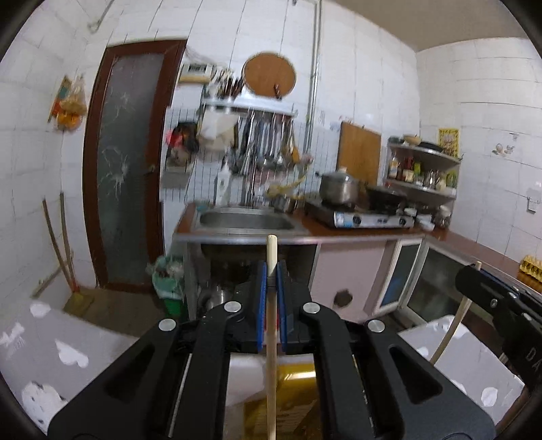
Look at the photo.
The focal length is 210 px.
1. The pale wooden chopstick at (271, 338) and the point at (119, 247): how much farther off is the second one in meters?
1.11m
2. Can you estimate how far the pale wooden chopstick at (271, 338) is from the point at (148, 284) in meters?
1.61m
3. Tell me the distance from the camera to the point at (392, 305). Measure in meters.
1.29m
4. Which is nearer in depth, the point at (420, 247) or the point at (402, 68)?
The point at (420, 247)
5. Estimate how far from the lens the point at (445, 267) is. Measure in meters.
1.00m
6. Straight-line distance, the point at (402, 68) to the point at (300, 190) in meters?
1.79m
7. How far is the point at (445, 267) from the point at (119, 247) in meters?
2.28m
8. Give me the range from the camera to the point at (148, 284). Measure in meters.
1.34m
